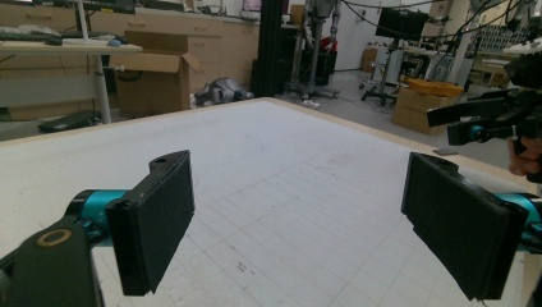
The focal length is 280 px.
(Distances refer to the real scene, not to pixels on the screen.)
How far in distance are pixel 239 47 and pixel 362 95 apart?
5.817 ft

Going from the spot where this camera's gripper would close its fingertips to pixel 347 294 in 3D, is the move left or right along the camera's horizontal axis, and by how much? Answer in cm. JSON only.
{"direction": "right", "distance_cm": 4.4}

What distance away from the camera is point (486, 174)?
40.0 centimetres

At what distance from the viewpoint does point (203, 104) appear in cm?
265.4

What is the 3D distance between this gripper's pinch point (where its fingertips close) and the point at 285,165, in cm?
25.4

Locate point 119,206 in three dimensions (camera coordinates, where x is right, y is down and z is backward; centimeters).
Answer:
(-3.4, 1.2, -6.1)

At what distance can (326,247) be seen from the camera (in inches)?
9.30

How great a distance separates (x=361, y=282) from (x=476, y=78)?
475.3 centimetres

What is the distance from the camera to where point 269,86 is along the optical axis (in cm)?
148.6

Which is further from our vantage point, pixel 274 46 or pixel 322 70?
pixel 322 70

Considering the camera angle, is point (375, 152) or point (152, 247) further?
point (375, 152)

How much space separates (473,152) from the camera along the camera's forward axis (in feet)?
7.36

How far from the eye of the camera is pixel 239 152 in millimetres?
390

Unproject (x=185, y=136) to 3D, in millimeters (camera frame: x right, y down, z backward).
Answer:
(-131, -26, -426)

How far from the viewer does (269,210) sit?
0.905 ft

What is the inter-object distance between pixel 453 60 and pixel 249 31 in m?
2.36

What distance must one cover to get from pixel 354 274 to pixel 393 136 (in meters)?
0.42

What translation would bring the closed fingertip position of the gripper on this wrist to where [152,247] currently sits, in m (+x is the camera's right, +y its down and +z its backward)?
(-0.039, 0.016, 0.045)

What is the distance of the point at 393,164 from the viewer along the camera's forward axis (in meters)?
0.40

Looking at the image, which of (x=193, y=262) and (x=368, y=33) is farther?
(x=368, y=33)

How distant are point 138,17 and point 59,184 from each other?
8.319 feet

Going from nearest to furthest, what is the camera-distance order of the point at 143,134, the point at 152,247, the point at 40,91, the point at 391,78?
the point at 152,247 < the point at 143,134 < the point at 40,91 < the point at 391,78

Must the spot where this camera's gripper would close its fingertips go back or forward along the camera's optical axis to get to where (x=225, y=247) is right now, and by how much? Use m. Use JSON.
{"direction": "forward", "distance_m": 0.112}

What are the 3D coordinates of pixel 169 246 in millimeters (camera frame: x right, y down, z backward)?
(-29, 26, -78)

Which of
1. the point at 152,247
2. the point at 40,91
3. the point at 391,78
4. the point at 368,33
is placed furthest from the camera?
the point at 368,33

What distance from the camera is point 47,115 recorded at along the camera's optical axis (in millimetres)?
2097

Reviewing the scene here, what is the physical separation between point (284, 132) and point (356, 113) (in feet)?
8.96
